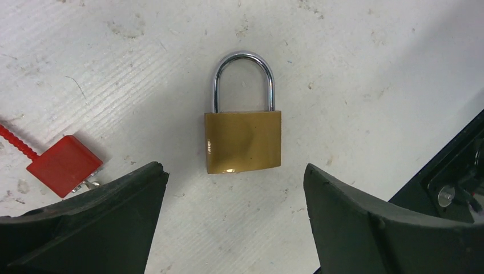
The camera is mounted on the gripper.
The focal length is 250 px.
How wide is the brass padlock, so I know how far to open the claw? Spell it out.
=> Six centimetres.
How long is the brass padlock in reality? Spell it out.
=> Ten centimetres.
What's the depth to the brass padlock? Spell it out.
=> Twenty-one centimetres.
